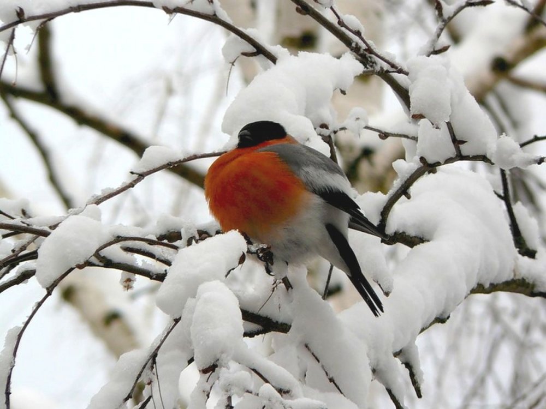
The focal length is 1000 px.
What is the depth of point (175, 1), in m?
0.626
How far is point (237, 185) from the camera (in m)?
0.670
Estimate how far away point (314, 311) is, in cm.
58.1
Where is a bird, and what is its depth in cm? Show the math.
Pixel: (289, 200)
Edge pixels: (227, 151), (383, 307)
Size in pixels = √((383 - 227)² + (307 - 151)²) = 221 px
Physical size ≈ 14.5 cm
Depth = focal length · physical size / size in pixels = 1000 · 14.5 / 221 = 65.6 cm
